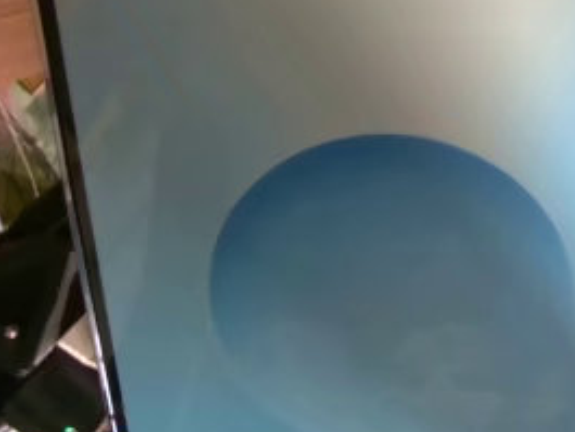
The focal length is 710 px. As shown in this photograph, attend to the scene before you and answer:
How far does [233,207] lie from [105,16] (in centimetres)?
2.3

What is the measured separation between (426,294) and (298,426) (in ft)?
0.080

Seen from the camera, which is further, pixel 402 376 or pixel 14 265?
pixel 14 265

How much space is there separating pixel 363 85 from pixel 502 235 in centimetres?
2.2

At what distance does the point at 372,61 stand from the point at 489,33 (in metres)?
0.012

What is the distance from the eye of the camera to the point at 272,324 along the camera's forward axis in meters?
0.082

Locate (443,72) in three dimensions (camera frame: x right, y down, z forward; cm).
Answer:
(1.5, -1.4, 6.7)

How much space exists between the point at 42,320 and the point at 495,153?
0.345 m

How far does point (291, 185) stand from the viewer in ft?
0.247

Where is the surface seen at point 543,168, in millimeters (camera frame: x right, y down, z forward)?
(26, -5, 69)

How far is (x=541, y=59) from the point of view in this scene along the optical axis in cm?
6.5

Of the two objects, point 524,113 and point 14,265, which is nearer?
point 524,113

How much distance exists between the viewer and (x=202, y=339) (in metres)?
0.084

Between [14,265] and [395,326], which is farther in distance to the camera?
[14,265]

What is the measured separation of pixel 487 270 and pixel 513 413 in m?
0.020

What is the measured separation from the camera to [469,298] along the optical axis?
77 mm

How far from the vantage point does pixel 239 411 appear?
0.288 ft

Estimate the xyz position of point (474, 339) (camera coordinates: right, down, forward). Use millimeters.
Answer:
(22, 14, 79)

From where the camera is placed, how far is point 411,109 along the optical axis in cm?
7.0

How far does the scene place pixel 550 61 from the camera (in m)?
0.065

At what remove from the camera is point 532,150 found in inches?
2.72
